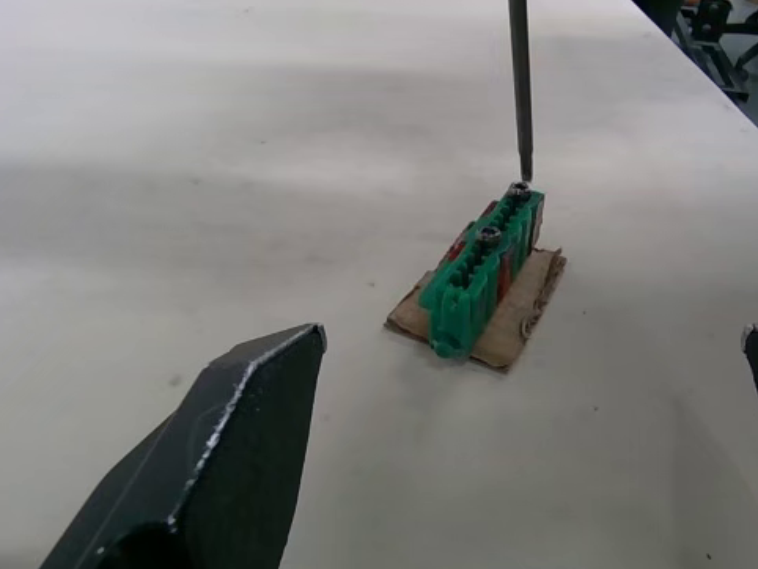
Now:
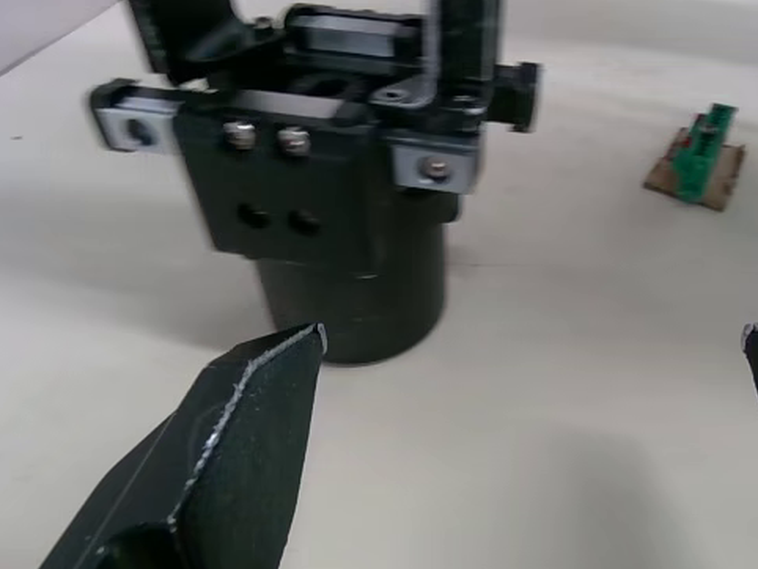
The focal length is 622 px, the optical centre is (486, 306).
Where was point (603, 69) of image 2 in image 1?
[338, 132]
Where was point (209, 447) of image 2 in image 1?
on the gripper
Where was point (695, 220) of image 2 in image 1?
[481, 397]
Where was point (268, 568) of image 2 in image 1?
on the gripper
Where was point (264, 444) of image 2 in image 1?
on the gripper
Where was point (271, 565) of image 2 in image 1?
on the gripper
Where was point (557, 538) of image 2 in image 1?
out of view
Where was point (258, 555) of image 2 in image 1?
on the gripper
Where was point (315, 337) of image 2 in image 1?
on the gripper
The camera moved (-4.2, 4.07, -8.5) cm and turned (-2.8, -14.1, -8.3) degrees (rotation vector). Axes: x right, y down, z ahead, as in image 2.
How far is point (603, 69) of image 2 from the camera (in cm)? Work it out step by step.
Match in image 1: (338, 132)
Lens distortion: small
Corrected for the turn = (338, 132) rotated by (2.8, 14.1, 8.3) degrees = (521, 95)
Parallax in x = 521 - 603 = -82 px
Pixels from centre = 521 - 486 = 35 px
Depth = (focal length * move right - pixels from centre * move ahead) / parallax = (622 * (-4.2) - 35 * (-8.5)) / (-82) = (-2612.4 - (-297.5)) / (-82) = -2314.9 / (-82) = 28.2 cm
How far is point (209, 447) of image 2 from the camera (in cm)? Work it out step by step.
Match in image 1: it moves with the camera, so can't triangulate
Depth by eye: about 6.3 cm
